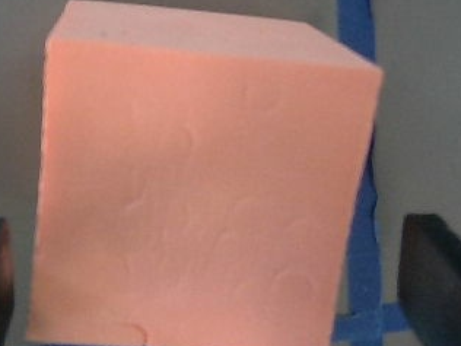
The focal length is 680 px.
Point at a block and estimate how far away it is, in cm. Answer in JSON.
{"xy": [206, 136], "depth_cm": 12.7}
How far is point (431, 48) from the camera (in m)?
0.19
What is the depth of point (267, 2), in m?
0.18
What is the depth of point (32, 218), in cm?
19.6
